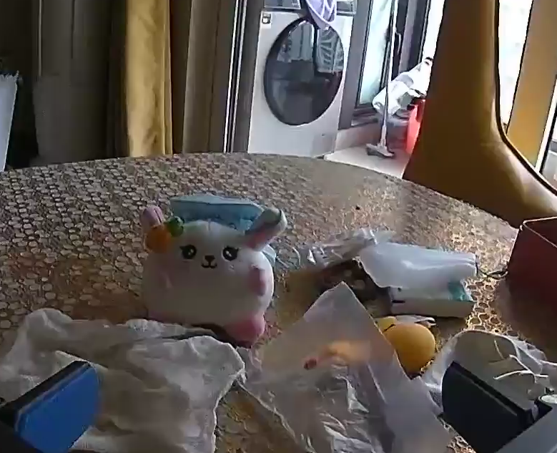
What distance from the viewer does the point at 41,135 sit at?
72.51 inches

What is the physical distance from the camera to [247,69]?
194.8 centimetres

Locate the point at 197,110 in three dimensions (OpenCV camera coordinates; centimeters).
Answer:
(-28.8, -41.5, 187.2)

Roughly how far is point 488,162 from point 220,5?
1.14 meters

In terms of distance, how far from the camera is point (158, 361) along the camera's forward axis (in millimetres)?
353

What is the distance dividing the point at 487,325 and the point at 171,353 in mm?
315

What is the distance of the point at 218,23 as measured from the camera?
1740 mm

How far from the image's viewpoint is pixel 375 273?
49.3 cm

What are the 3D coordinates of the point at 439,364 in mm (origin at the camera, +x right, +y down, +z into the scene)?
(133, 113, 418)

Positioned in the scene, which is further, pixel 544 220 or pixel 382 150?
pixel 382 150

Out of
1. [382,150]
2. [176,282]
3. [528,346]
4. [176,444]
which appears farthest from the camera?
[382,150]

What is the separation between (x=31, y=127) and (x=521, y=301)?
187.4 cm

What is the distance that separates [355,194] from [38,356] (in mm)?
512

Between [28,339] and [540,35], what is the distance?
3.845 ft

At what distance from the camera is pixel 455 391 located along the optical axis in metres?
0.12

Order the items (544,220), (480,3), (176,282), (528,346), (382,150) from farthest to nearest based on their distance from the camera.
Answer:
(382,150), (480,3), (544,220), (528,346), (176,282)

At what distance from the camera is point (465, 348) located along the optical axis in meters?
0.43

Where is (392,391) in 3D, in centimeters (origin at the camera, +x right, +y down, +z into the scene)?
(8.0, 11.5, 35.6)

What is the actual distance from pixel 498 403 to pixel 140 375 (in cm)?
29.3

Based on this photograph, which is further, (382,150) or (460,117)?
(382,150)

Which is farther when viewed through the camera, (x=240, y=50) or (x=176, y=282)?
(x=240, y=50)

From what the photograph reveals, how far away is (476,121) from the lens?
1.00 m

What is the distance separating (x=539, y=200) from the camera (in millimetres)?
934
